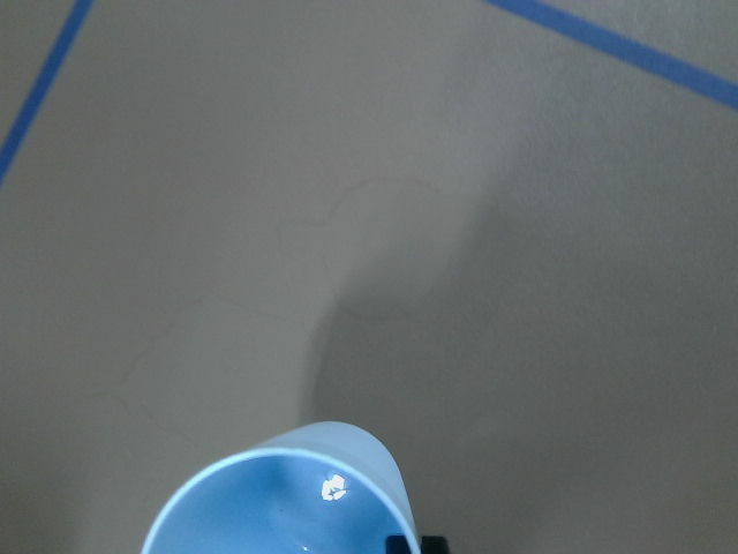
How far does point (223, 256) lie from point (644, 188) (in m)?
0.20

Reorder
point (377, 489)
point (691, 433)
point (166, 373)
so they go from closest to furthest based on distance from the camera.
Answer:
point (377, 489)
point (691, 433)
point (166, 373)

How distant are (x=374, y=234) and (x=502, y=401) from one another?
0.322 feet

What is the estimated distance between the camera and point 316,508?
0.23 metres

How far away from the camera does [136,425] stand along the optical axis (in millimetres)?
271

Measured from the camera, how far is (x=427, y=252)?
0.835 feet

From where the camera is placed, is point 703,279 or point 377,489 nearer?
point 377,489

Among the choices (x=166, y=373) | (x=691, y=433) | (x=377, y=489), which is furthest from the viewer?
(x=166, y=373)

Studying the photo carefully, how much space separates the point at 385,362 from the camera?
0.25 m

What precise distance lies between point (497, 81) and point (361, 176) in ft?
0.26

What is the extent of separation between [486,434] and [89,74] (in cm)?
27.9

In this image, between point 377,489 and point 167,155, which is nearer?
point 377,489

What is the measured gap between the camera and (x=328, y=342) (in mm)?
259

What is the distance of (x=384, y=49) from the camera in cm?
26.5

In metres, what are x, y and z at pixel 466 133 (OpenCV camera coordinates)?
(0.047, -0.068, 0.256)

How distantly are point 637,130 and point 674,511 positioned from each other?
0.558 feet

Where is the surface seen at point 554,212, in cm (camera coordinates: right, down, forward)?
(8.6, -2.9, 24.7)

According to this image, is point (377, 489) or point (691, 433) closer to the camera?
point (377, 489)

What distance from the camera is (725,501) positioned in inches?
8.96

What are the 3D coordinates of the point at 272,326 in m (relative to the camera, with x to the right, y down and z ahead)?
(-0.048, 0.025, 0.263)

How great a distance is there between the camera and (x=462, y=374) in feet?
0.81

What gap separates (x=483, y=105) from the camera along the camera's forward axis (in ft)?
0.84

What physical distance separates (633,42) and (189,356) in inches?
10.29
